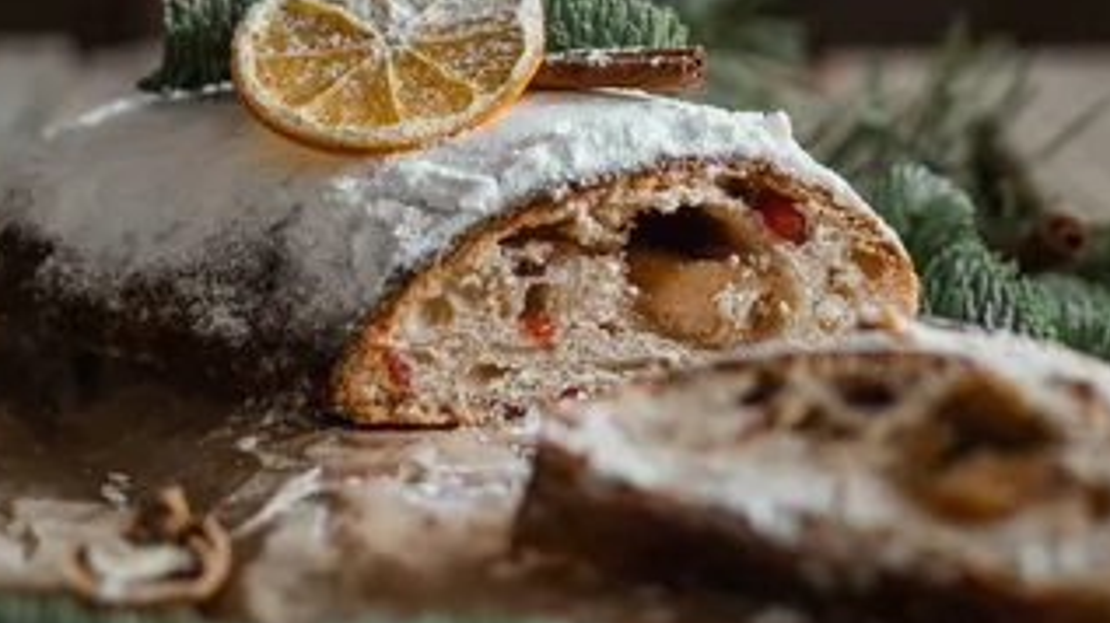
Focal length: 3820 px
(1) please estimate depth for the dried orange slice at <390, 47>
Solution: 75.0 cm
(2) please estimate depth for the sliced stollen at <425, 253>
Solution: 71.9 cm
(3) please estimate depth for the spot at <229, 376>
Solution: 73.8 cm
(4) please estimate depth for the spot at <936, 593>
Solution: 60.2 cm
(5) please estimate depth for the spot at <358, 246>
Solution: 72.7 cm
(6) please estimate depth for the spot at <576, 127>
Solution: 73.8 cm
